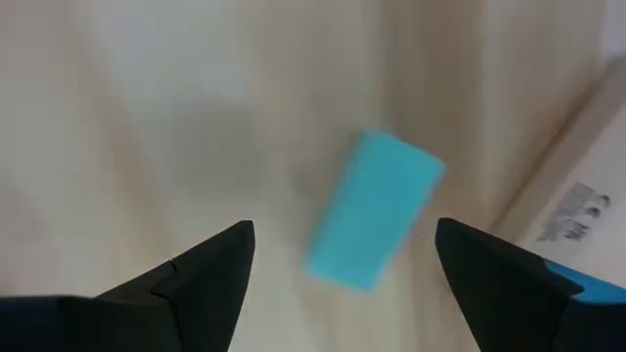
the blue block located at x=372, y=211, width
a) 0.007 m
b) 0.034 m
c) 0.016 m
b) 0.034 m
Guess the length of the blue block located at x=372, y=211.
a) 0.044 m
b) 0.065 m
b) 0.065 m
